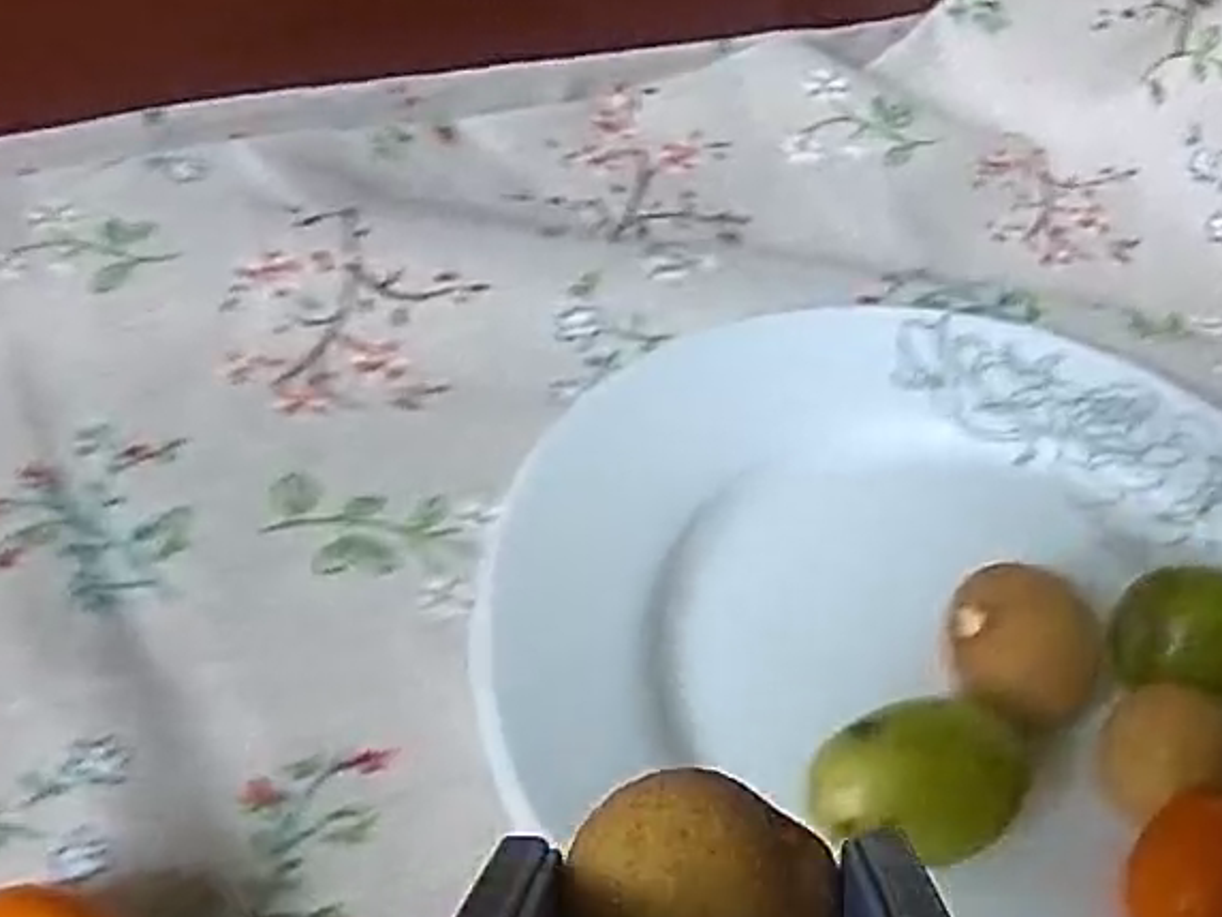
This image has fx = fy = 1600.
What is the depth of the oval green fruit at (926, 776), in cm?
25.9
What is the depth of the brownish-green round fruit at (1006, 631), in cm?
28.1
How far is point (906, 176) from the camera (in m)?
0.407
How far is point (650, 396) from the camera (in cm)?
31.3
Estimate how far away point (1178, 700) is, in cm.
26.5
